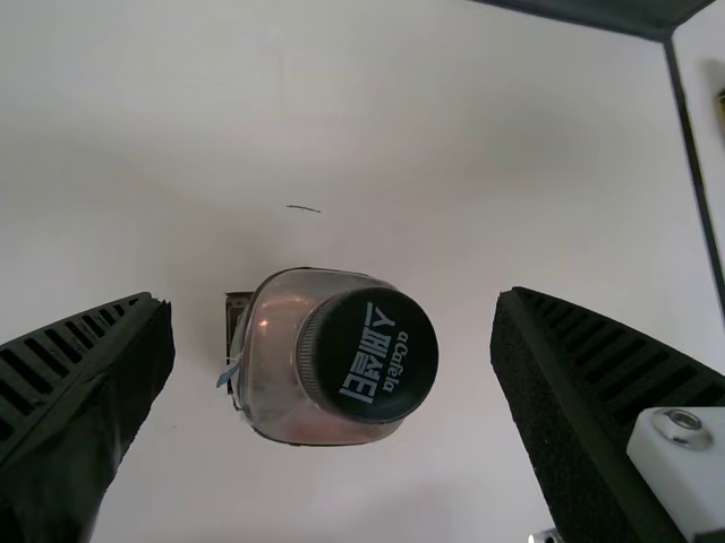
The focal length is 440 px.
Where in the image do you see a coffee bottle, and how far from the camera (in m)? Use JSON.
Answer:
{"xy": [374, 358], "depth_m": 0.117}

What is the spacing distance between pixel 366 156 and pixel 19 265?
221 millimetres

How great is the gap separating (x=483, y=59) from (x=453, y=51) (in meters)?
0.03

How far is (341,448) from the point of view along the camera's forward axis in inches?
10.95

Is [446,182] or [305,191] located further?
[446,182]

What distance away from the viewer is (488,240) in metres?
0.34

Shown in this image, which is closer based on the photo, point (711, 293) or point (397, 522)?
point (397, 522)

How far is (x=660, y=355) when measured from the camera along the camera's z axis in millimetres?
83

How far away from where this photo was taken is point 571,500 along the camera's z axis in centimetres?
7.4

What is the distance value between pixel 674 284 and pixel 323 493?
362 millimetres

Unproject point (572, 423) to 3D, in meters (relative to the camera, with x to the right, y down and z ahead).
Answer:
(0.035, 0.027, 0.074)

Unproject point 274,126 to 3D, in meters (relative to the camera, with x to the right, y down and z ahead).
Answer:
(-0.060, -0.095, 0.302)

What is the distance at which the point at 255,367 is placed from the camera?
5.37 inches

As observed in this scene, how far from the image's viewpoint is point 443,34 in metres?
0.37

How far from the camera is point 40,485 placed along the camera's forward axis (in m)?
0.07

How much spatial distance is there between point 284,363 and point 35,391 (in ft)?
0.21

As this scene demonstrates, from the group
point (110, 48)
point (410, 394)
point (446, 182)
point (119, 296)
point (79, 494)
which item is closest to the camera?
point (79, 494)

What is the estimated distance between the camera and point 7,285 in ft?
0.77
